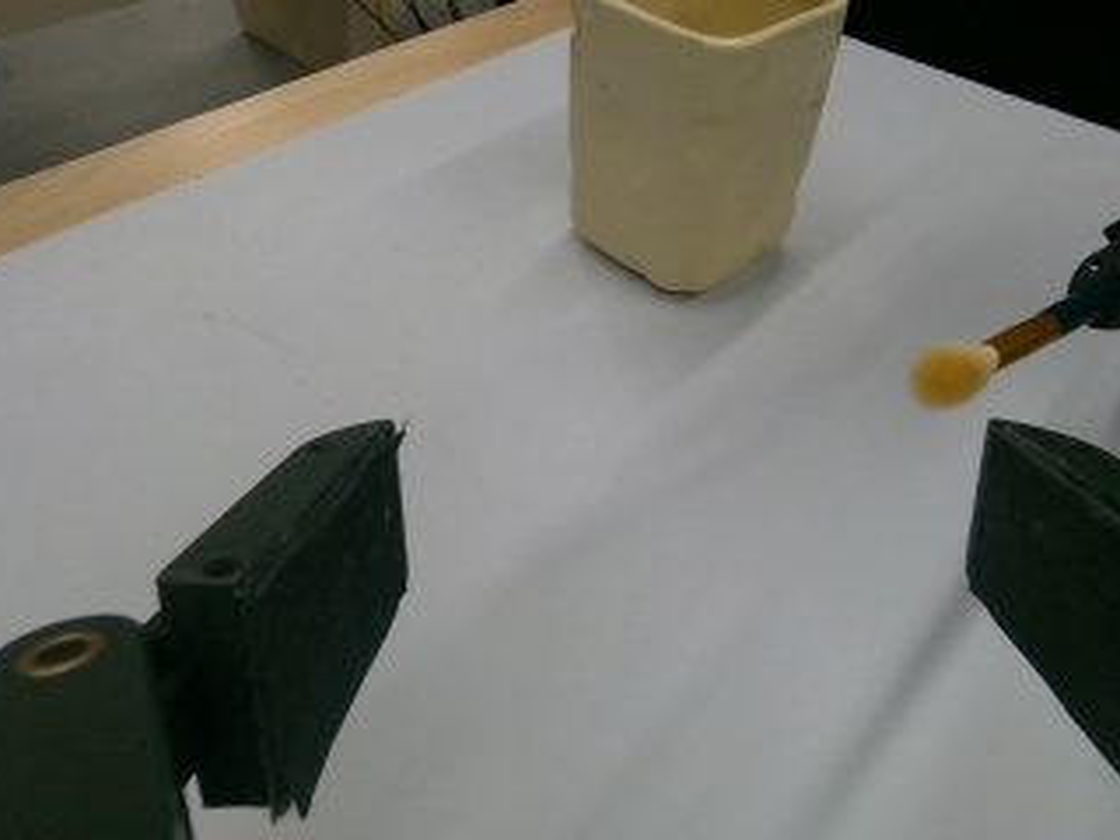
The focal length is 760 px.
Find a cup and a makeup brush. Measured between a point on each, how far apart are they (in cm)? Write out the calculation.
Cup: at (698, 89), depth: about 24.7 cm
Makeup brush: at (950, 376), depth: about 13.1 cm
Offset in the image plane: about 10.5 cm
Depth offset = 24.7 - 13.1 = 11.6 cm
Distance = sqrt(offset in the image plane^2 + depth offset^2) = sqrt(10.5^2 + 11.6^2) = 15.6 cm
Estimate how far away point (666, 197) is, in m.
0.28
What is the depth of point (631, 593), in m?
0.23
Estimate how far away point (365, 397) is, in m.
0.28
